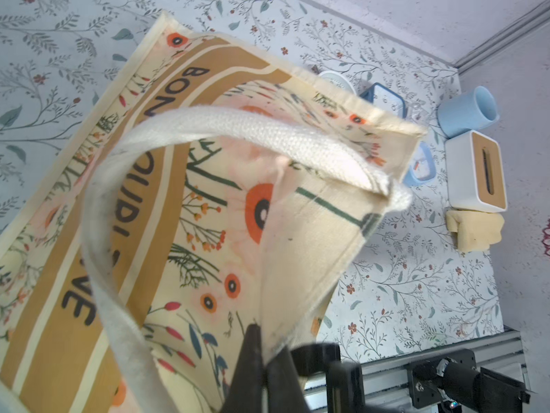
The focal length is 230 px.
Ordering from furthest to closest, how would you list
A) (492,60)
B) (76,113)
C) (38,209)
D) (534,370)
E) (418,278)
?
(492,60)
(534,370)
(418,278)
(76,113)
(38,209)

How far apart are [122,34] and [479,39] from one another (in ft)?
3.001

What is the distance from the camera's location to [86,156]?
0.841 ft

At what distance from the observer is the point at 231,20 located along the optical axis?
41.6cm

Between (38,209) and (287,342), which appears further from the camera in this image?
(38,209)

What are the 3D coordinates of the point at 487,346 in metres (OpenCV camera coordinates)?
(0.492, 0.302, 0.556)

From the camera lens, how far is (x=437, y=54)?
71.6cm

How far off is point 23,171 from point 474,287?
2.833 feet

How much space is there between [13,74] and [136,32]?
167 millimetres

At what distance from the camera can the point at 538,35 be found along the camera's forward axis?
2.068 ft

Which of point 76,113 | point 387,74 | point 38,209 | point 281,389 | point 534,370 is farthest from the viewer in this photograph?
point 534,370

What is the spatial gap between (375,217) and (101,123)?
32.1 centimetres

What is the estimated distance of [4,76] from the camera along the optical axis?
0.277 meters

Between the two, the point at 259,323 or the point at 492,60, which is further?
the point at 492,60

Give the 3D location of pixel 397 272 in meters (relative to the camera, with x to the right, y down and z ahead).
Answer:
(0.247, 0.125, 0.478)

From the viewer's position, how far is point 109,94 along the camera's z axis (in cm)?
28.5

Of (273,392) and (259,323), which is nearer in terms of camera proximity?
(273,392)

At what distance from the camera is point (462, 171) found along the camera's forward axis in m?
0.578

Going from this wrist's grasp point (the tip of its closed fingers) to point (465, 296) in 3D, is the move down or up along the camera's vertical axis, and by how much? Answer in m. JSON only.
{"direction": "down", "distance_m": 0.144}

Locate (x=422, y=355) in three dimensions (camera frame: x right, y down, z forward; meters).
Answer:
(0.292, 0.276, 0.472)

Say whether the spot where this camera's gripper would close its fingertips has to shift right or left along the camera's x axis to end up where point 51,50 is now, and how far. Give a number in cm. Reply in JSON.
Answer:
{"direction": "left", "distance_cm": 30.1}

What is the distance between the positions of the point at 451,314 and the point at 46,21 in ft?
2.844

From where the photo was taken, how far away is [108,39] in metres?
0.330

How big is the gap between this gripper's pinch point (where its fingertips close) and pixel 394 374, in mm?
475

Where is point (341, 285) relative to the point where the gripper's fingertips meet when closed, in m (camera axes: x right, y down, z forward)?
(0.122, 0.084, 0.328)

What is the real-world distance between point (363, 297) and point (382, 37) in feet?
1.891

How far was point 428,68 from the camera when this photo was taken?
62.8 centimetres
